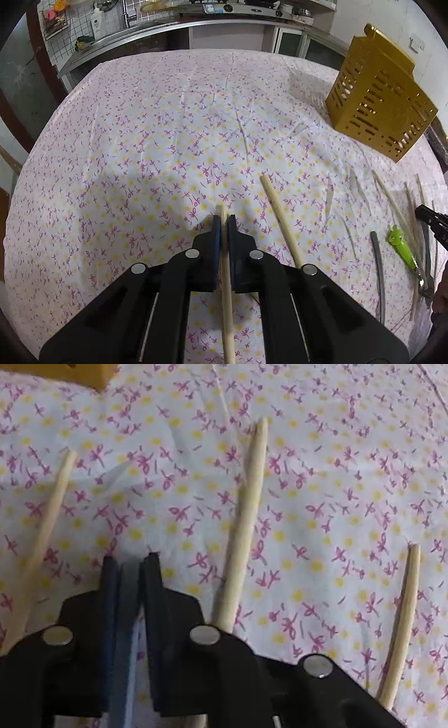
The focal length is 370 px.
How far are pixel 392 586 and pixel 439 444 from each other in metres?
0.092

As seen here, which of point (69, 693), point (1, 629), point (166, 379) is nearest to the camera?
point (69, 693)

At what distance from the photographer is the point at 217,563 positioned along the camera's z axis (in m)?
0.136

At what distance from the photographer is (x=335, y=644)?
132 millimetres

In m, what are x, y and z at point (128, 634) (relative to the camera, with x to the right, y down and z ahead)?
(-0.030, 0.031, 0.120)

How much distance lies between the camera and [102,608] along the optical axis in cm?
8.6

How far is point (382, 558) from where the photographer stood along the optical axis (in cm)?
14.8

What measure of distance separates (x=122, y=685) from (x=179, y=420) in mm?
111

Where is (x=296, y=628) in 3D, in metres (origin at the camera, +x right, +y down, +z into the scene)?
(0.027, 0.030, 0.133)

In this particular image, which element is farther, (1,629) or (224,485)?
(224,485)

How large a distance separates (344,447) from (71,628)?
0.462 feet

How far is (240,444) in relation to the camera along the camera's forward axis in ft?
0.510

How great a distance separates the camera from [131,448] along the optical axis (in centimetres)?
14.6

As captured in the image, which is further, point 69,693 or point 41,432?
point 41,432

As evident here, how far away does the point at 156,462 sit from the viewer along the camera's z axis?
146 mm

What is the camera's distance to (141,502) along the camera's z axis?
139mm

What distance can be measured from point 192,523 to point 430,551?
0.367 feet

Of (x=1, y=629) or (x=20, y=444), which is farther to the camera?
(x=20, y=444)

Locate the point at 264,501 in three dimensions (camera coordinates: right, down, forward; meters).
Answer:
(0.016, -0.018, 0.148)

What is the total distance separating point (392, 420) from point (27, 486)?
18.2cm

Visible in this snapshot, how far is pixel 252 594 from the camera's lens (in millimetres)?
134

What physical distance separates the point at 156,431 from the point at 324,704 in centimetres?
12.8

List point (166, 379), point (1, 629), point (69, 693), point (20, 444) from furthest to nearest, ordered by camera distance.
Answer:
point (166, 379) > point (20, 444) > point (1, 629) > point (69, 693)
